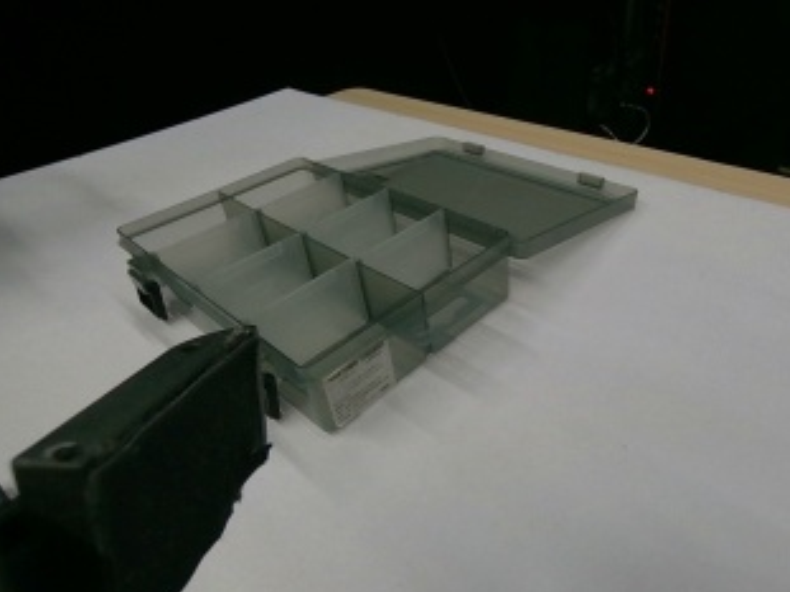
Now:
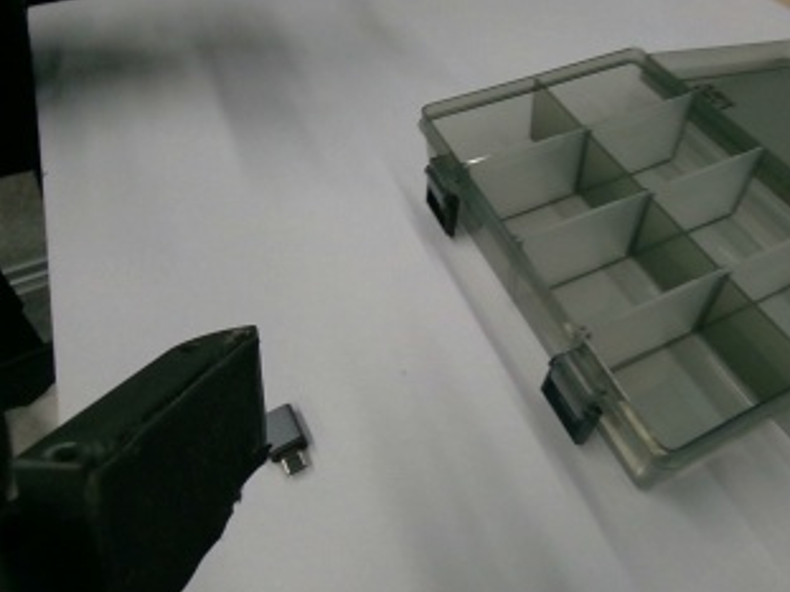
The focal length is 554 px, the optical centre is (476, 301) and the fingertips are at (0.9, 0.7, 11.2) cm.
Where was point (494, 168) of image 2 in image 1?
[178, 249]
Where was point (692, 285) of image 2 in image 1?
[330, 274]
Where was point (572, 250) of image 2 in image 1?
[255, 288]
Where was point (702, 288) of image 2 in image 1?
[343, 275]
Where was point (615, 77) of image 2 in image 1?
[293, 181]
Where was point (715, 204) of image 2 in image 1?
[375, 238]
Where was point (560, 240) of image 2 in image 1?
[232, 277]
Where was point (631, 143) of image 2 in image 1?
[293, 210]
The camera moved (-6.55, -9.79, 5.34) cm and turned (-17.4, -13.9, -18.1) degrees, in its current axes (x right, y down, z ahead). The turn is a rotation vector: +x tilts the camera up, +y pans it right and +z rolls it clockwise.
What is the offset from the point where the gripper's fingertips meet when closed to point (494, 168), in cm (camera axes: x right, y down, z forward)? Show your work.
Same point in image 1: (178, 249)
Lens distortion: small
Without the rotation = (178, 249) rotated by (17.4, 13.9, 18.1) degrees = (369, 11)
Parallax in y = 11 - 168 = -157 px
Pixels from centre = 11 - 301 = -290 px
Depth = (focal length * move down - pixels from centre * move ahead) / parallax = (554 * (-9.79) - (-290) * 5.34) / (-157) = (-5423.66 - (-1548.6)) / (-157) = -3875.06 / (-157) = 24.7 cm
Right of the camera = (x - centre x) * depth / focal length = (494 - 476) * 24.7 / 554 = 0.8 cm
Down from the camera = (y - centre y) * depth / focal length = (168 - 301) * 24.7 / 554 = -5.9 cm
From the fingertips = (right, down, depth) - fingertips = (0.8, -5.9, 24.7) - (0.9, 0.7, 11.2) = (-0.1, -6.6, 13.5) cm
Between the fingers? no
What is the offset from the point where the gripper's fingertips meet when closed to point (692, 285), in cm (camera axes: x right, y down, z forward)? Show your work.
Same point in image 1: (330, 274)
Lens distortion: small
Without the rotation = (330, 274) rotated by (17.4, 13.9, 18.1) degrees = (505, 77)
Parallax in y = 77 - 285 = -208 px
Pixels from centre = 77 - 301 = -224 px
Depth = (focal length * move down - pixels from centre * move ahead) / parallax = (554 * (-9.79) - (-224) * 5.34) / (-208) = (-5423.66 - (-1196.16)) / (-208) = -4227.5 / (-208) = 20.3 cm
Right of the camera = (x - centre x) * depth / focal length = (692 - 476) * 20.3 / 554 = 7.9 cm
Down from the camera = (y - centre y) * depth / focal length = (285 - 301) * 20.3 / 554 = -0.6 cm
From the fingertips = (right, down, depth) - fingertips = (7.9, -0.6, 20.3) - (0.9, 0.7, 11.2) = (7.0, -1.3, 9.1) cm
Between the fingers? no
